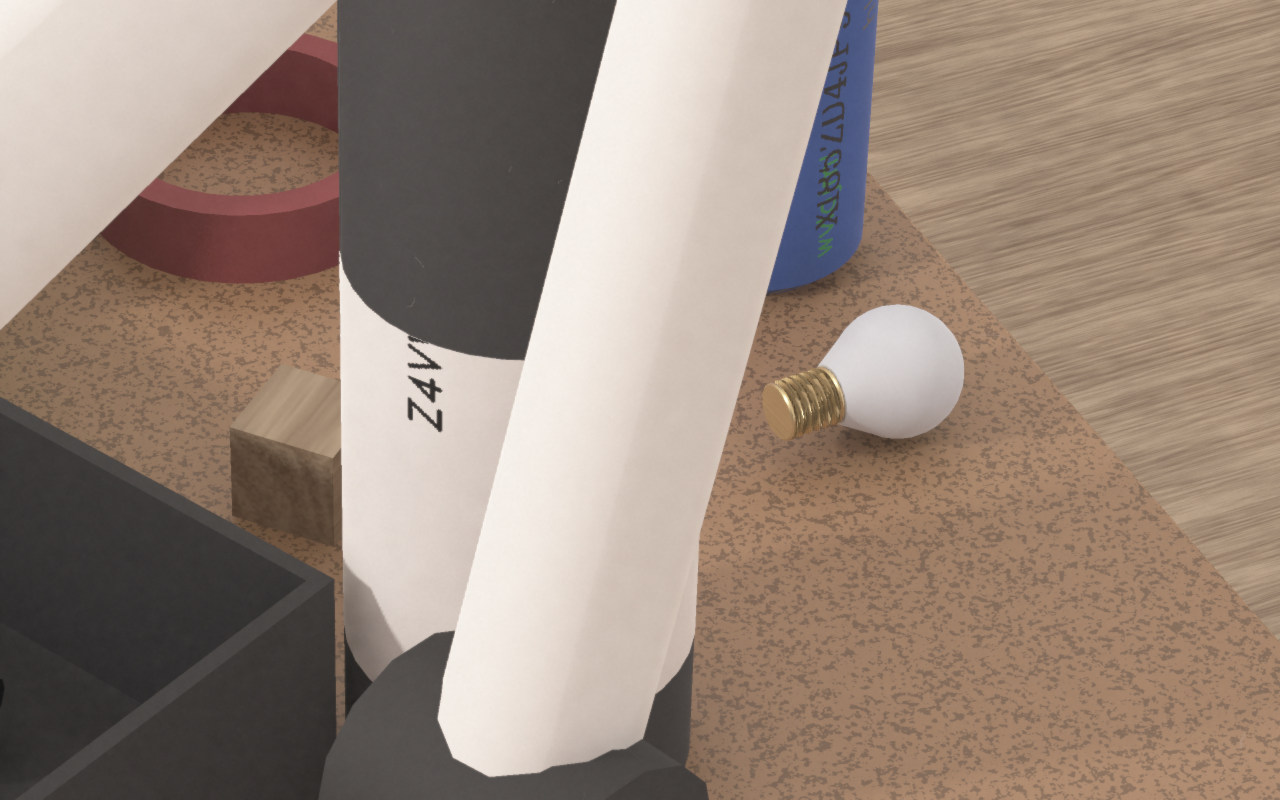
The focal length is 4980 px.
What is the true 3D distance from the point at (1147, 408) to the block at (290, 456)? Answer in a sentence.
The straight-line distance between the point at (1147, 408) and the block at (290, 456) is 1.32 m.
The bulb at (874, 379) and the point at (921, 109): distance? Answer in a sentence.
The bulb at (874, 379) and the point at (921, 109) are 1.46 m apart.
Are the camera and the bulb at (874, 379) separated by more than 0.9 m?
Yes
Give me the range from the camera to the block at (290, 456). Answer in a sentence.
Along the camera's viewing axis, the block at (290, 456) is 1.32 m out.
How far into the scene is the point at (337, 361), counting from the camera? Answer in a sentence.
The distance between the camera and the point at (337, 361) comes out to 1.39 m.
Which is farther away in this picture, the point at (916, 619) or the point at (886, 181)? Answer in a sentence.
When the point at (916, 619) and the point at (886, 181) are compared by camera distance, the farther is the point at (886, 181).
